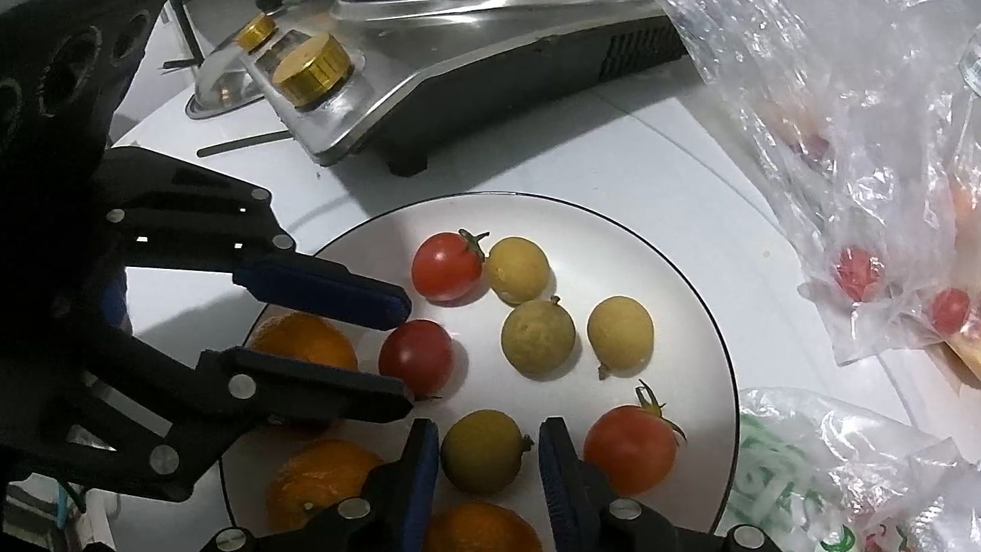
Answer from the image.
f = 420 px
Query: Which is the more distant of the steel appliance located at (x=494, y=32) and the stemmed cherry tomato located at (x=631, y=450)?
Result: the steel appliance
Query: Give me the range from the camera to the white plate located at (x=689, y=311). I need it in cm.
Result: 13.2 cm, roughly.
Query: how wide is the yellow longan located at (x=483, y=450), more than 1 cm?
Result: Yes.
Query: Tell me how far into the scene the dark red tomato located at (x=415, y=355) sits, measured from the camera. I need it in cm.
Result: It's 13.4 cm away.
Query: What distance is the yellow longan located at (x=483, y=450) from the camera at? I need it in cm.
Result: 11.1 cm.
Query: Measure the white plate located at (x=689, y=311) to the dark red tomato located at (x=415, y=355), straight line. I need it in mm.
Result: Approximately 94 mm.
